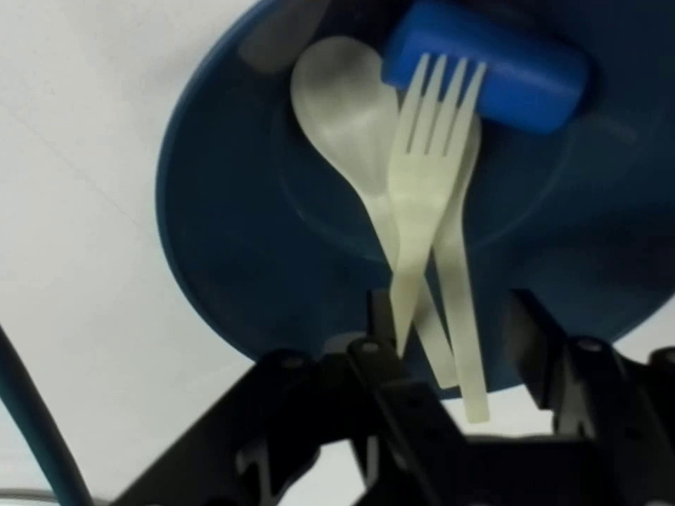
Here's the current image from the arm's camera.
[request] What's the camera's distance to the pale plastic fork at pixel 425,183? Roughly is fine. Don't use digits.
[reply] seventeen centimetres
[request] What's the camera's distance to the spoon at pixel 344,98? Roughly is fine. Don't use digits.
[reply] seventeen centimetres
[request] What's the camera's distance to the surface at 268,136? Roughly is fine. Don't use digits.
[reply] nineteen centimetres
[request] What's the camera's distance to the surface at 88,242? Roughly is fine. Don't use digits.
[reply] twenty-four centimetres
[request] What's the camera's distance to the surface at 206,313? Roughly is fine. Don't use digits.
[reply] seventeen centimetres
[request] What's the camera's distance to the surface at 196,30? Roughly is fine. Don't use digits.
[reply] eighteen centimetres
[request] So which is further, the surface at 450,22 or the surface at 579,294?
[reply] the surface at 579,294
